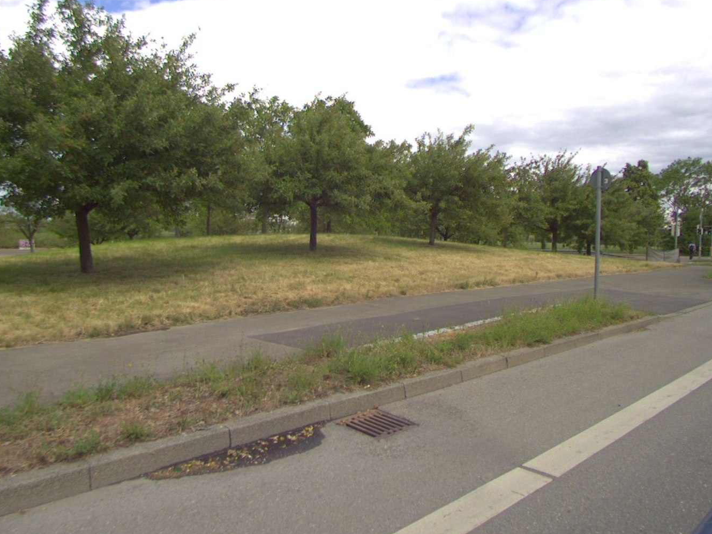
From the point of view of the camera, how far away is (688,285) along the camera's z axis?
733 inches

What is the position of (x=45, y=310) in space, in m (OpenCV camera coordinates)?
(-4.89, 0.67, 8.01)

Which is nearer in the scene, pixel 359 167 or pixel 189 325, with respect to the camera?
pixel 189 325

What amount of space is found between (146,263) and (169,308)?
636 centimetres

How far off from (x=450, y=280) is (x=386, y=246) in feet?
23.8

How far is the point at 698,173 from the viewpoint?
75.7 meters

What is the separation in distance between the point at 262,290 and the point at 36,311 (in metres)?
4.39

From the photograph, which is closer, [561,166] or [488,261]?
[488,261]

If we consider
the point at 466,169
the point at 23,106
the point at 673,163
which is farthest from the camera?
the point at 673,163

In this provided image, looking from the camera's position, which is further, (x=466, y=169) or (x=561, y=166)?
(x=561, y=166)

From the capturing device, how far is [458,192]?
23.9 meters

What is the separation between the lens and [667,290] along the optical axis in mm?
16585

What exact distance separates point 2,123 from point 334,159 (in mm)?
9222

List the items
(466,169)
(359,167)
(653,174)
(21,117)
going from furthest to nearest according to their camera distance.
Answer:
(653,174) > (466,169) > (359,167) > (21,117)

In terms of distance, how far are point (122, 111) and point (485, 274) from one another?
1142 cm

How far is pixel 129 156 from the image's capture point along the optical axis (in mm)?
10473

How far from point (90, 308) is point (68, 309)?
34 centimetres

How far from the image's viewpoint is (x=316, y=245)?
18.7 m

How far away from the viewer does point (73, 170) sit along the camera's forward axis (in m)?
9.10

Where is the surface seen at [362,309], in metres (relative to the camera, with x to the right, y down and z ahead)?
(0.11, 0.78, 10.22)

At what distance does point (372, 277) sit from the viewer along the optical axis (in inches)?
551

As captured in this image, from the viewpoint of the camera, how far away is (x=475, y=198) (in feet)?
76.2

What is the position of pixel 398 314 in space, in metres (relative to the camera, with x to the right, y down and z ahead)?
(0.75, 0.81, 9.74)
